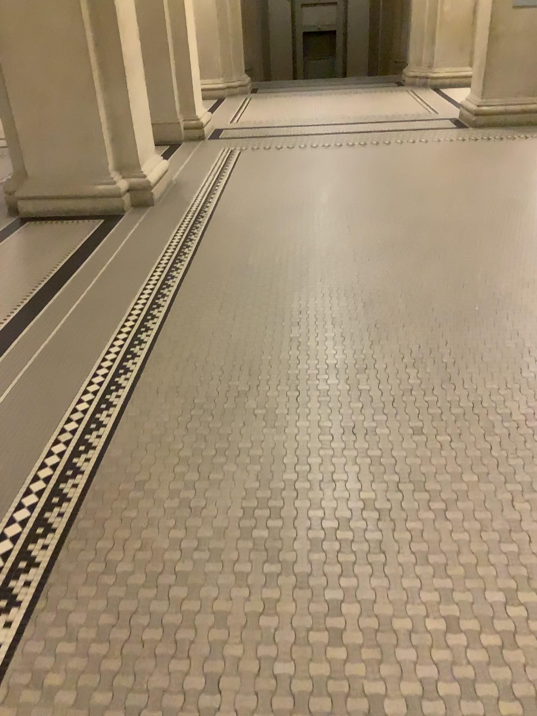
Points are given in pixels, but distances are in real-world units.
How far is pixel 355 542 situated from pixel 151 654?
60 centimetres

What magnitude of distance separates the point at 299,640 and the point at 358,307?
182cm

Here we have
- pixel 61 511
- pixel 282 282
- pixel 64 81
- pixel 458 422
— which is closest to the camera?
pixel 61 511

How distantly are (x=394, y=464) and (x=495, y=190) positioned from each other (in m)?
3.45

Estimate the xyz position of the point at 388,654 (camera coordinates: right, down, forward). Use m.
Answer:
(0.28, 0.69, 1.36)

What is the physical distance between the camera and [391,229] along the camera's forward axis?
3.93 metres

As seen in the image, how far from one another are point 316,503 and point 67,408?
1.07 m

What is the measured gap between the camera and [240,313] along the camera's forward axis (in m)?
2.94

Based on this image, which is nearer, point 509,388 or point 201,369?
point 509,388

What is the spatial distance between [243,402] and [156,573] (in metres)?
0.81

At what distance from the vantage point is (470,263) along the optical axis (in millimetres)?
3387

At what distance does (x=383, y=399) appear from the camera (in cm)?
224

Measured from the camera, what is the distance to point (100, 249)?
12.8 ft

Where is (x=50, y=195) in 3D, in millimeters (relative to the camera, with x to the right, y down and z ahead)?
(-1658, -1180, 4543)

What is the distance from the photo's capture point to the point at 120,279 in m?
3.40

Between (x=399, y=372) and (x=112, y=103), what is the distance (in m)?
3.14

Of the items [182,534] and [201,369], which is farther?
[201,369]

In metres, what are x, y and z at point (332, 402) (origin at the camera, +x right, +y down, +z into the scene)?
(0.25, 0.20, 2.24)

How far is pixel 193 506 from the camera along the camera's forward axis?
1799 millimetres

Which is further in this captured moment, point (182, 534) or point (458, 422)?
point (458, 422)

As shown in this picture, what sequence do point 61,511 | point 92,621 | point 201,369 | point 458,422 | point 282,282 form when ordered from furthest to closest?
1. point 282,282
2. point 201,369
3. point 458,422
4. point 61,511
5. point 92,621

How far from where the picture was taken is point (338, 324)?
2789mm

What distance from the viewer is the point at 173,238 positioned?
399 cm
